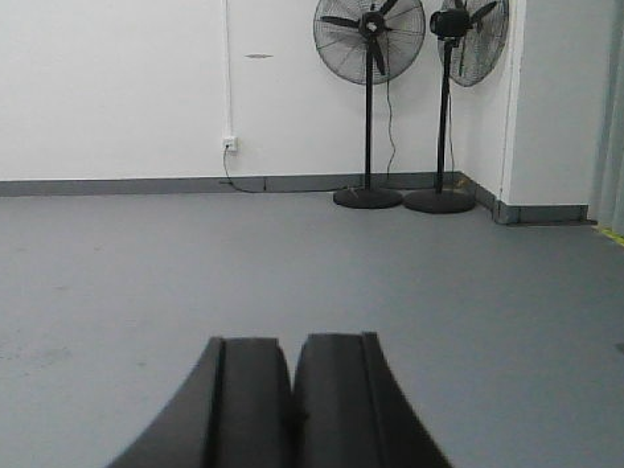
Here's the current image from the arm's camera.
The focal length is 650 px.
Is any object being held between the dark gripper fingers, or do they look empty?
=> They look empty
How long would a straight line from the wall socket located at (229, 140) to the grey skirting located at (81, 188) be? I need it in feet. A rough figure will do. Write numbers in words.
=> three feet
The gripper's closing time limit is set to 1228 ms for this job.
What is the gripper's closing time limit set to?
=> The gripper's closing time limit is set to 1228 ms.
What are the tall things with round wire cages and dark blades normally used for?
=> Moving air to cool a space
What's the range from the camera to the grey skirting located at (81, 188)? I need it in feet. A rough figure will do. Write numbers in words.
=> thirteen feet
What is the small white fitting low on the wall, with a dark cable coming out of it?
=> A wall socket
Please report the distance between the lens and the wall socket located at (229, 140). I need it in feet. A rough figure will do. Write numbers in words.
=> twelve feet
